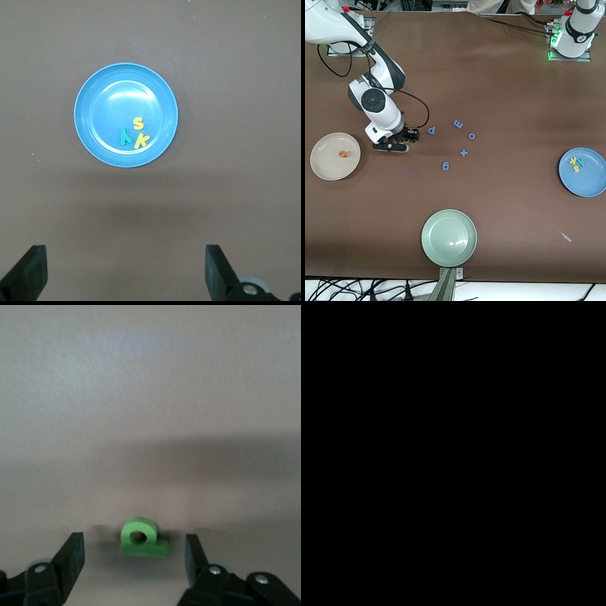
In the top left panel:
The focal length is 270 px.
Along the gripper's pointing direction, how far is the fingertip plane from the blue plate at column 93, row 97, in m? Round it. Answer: The blue plate at column 93, row 97: 0.37 m.
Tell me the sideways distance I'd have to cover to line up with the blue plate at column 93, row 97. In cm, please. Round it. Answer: Around 9 cm to the left.
